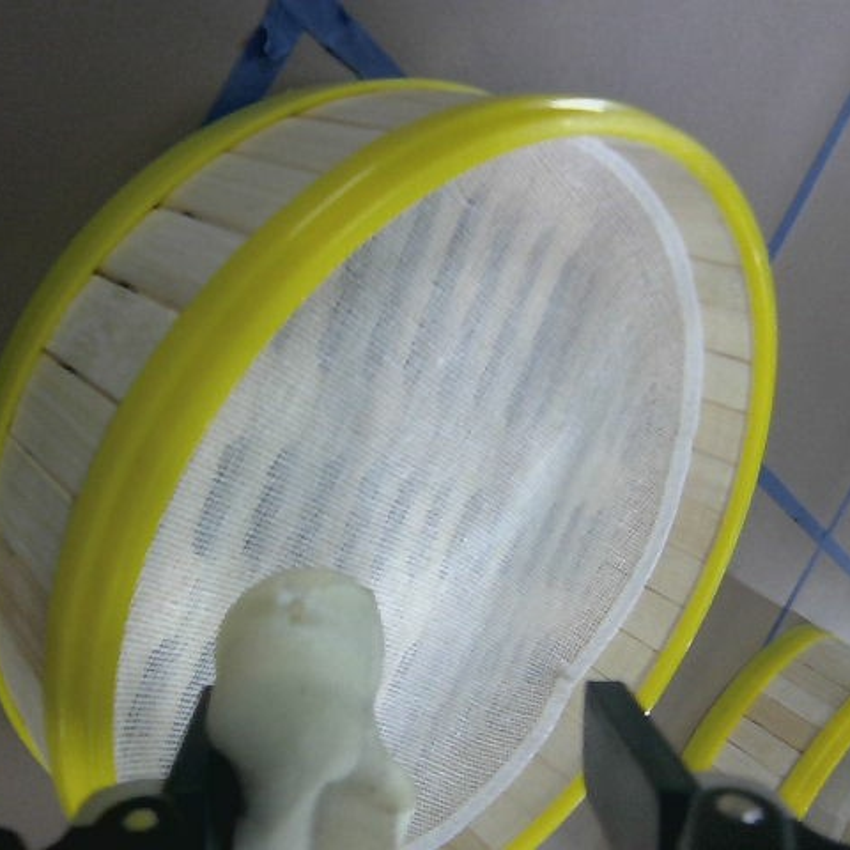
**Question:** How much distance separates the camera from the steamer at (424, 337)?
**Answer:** Somewhere near 20 cm.

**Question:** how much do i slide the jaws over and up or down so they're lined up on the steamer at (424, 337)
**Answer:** Move the gripper 1 cm right and 8 cm up.

